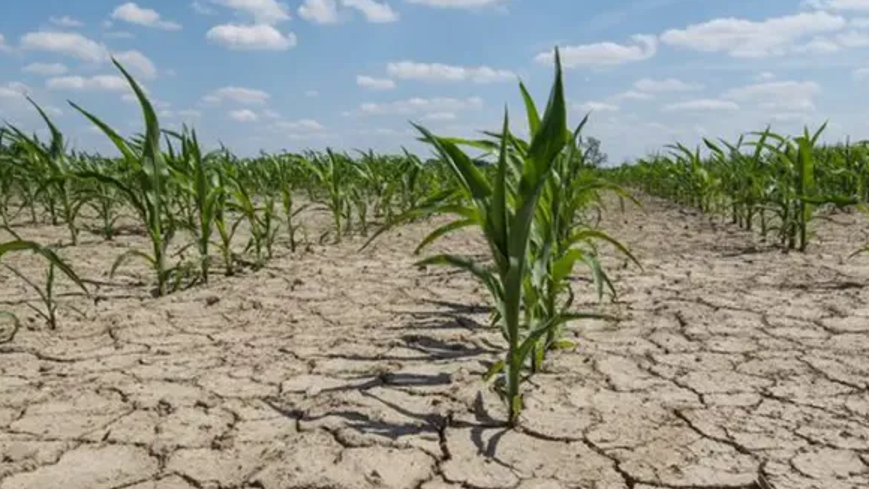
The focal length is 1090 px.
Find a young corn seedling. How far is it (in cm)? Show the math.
Pixel: (505, 230)
Edge pixels: (508, 419), (559, 56)
Size in pixels = sqrt((559 - 508)^2 + (419 - 56)^2) = 367 px
True size ≈ 40.0 cm
Depth = focal length * true size / size in pixels = 1090 * 40.0 / 367 = 118.8 cm
